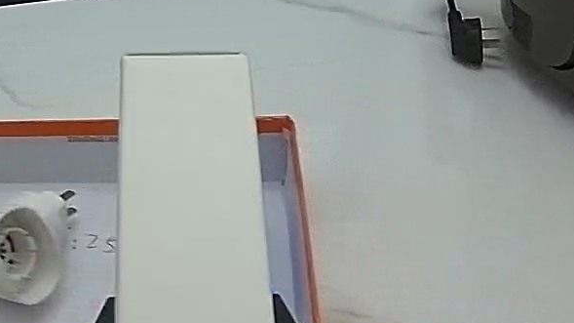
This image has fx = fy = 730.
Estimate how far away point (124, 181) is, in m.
0.11
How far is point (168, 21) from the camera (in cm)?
62.3
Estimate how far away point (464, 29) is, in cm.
55.0
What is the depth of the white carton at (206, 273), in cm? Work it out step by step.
True size ≈ 2.2 cm
Edges: (116, 275), (270, 273)
Apparent size = √((270 - 116)² + (275 - 273)²) = 154 px
Depth = focal length × true size / apparent size = 730 × 2.2 / 154 = 10.4 cm
